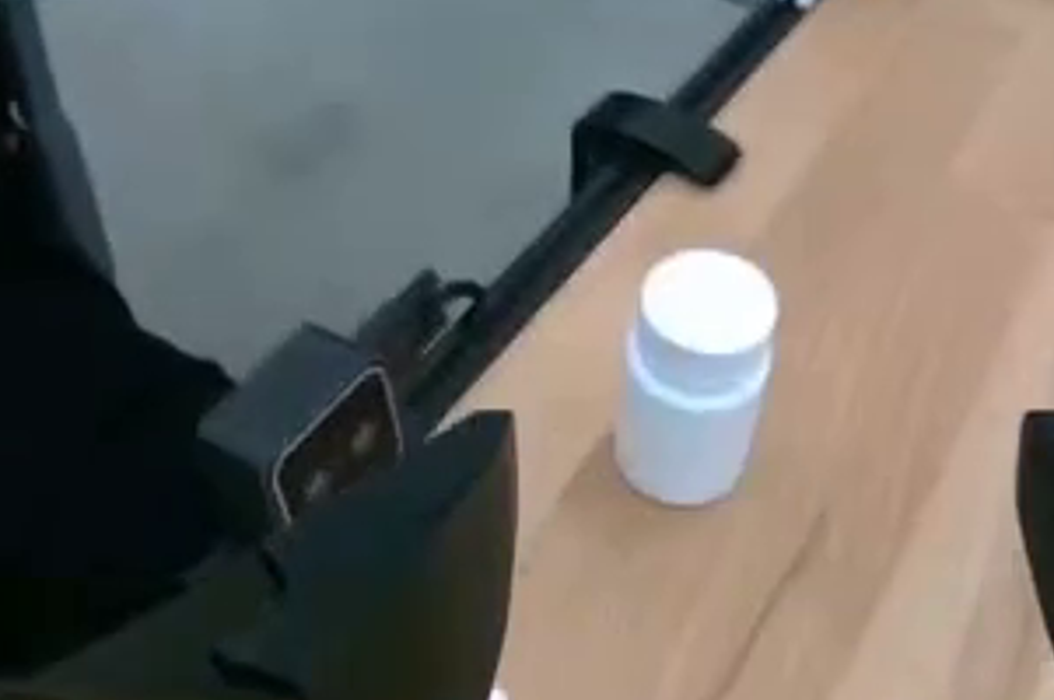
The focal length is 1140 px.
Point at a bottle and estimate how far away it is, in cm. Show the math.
Pixel: (698, 344)
Endpoints: (627, 370), (763, 386)
Size in the image = sqrt((763 - 627)^2 + (386 - 370)^2) = 137 px
True size: about 3.5 cm
Depth = focal length * true size / size in the image = 1140 * 3.5 / 137 = 29.1 cm
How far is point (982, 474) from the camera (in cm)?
34.5
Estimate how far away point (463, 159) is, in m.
1.644
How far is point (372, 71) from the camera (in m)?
1.769
